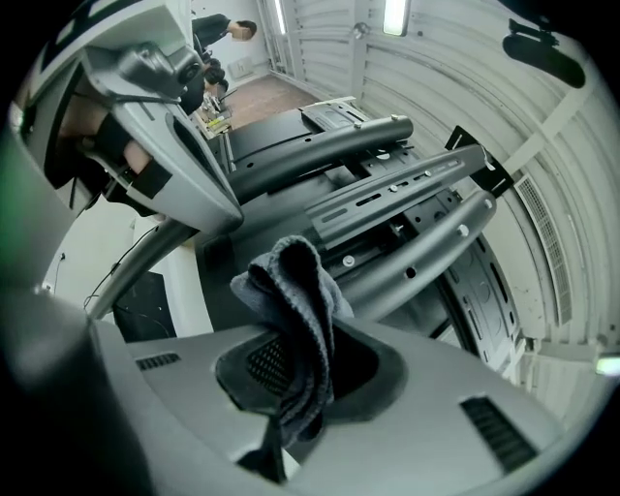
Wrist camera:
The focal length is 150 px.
Which is farther away in this picture, the spot at pixel (225, 302) or the spot at pixel (280, 211)? Reply in plain English.
=> In terms of distance to the camera, between the spot at pixel (225, 302) and the spot at pixel (280, 211) the larger belongs to the spot at pixel (280, 211).
Tell me the distance from the viewpoint to the spot at pixel (318, 208). A rough figure will do. Reply in plain English.
=> Looking through the camera, the spot at pixel (318, 208) is about 8 inches away.
Which is at less depth: the spot at pixel (270, 143) or the spot at pixel (406, 275)? Reply in plain English.
=> Between the spot at pixel (270, 143) and the spot at pixel (406, 275), the one more in the foreground is the spot at pixel (406, 275).
Where along the depth axis is the spot at pixel (435, 159), counting from the camera? A rough figure will do. Reply in plain English.
=> The estimated depth of the spot at pixel (435, 159) from the camera is 9 inches.
